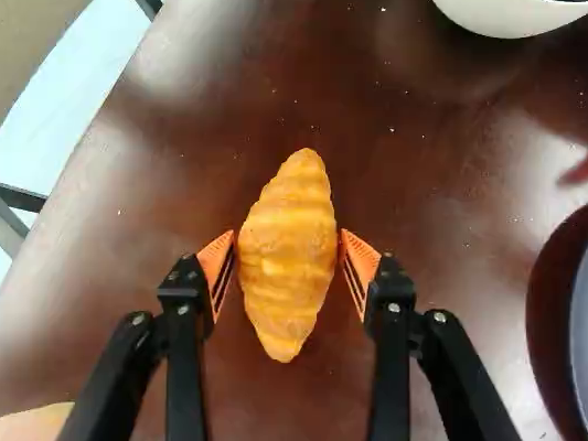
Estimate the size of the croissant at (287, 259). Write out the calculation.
True size ≈ 12.9 cm
Opposite edges: (284, 163), (292, 357)
Apparent size = √((292 - 284)² + (357 - 163)²) = 194 px
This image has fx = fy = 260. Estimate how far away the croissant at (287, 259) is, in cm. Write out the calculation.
Depth = focal length · true size / apparent size = 260 · 12.9 / 194 = 17.3 cm
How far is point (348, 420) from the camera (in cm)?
17.8
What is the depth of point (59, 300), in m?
0.196
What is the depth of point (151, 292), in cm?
19.6
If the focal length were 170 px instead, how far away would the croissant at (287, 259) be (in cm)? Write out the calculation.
Depth = focal length · true size / apparent size = 170 · 12.9 / 194 = 11.3 cm
